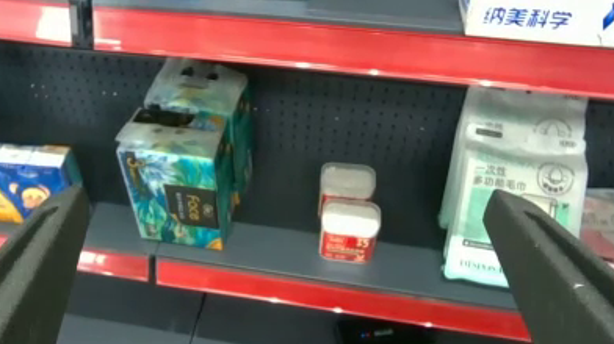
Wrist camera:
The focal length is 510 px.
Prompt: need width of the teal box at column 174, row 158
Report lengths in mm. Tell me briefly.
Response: It's about 145 millimetres across.

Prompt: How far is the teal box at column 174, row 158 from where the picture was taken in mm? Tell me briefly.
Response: Roughly 634 millimetres from the viewpoint.

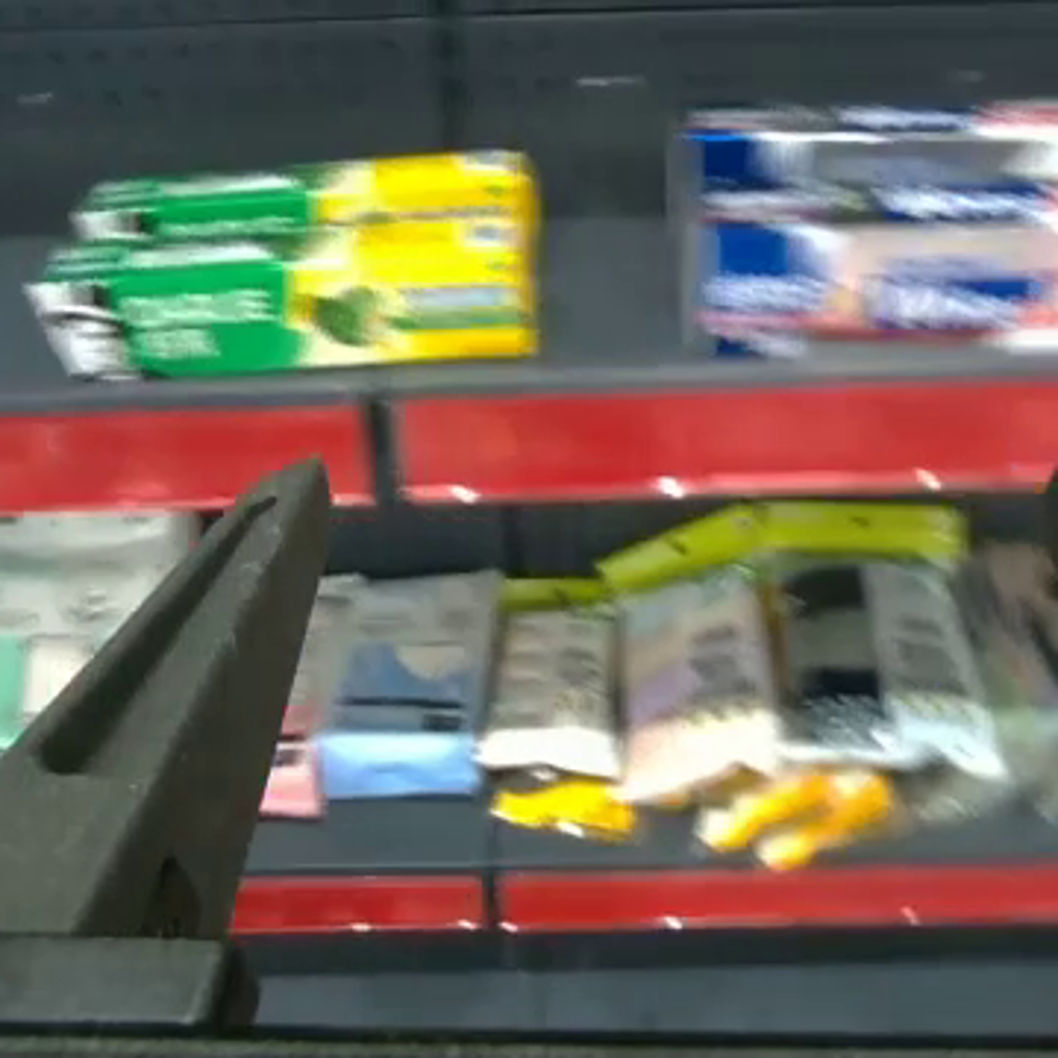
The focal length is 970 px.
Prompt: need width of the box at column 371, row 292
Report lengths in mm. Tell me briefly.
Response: It's about 48 millimetres across.

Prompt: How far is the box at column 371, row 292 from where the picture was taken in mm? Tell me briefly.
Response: Roughly 372 millimetres from the viewpoint.

